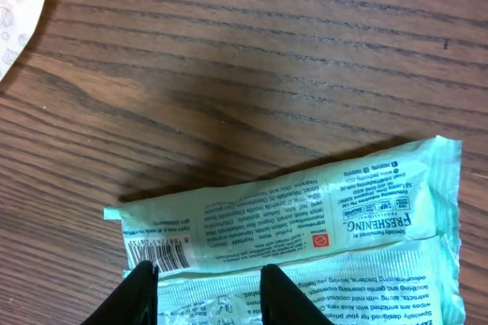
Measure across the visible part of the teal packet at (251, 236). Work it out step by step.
Real size ~ 12.7 cm
Endpoints: (124, 240), (458, 232)
Apparent size = sqrt((458 - 124)**2 + (240 - 232)**2) = 334 px
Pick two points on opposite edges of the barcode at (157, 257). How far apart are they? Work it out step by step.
Real size ~ 2.2 cm
Endpoints: (132, 260), (185, 255)
Apparent size = sqrt((185 - 132)**2 + (260 - 255)**2) = 53 px
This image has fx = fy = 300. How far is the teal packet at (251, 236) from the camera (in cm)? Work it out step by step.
Distance from the camera = focal length * real size / apparent size = 300 * 12.7 / 334 = 11.4 cm
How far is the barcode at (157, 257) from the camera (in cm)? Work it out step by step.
Distance from the camera = focal length * real size / apparent size = 300 * 2.2 / 53 = 12.5 cm
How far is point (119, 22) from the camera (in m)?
0.12
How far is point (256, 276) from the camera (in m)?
0.12
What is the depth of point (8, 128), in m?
0.13
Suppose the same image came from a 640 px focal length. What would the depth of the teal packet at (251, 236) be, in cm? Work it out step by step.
Distance from the camera = focal length * real size / apparent size = 640 * 12.7 / 334 = 24.3 cm
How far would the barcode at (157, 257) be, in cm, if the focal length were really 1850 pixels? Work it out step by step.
Distance from the camera = focal length * real size / apparent size = 1850 * 2.2 / 53 = 76.8 cm
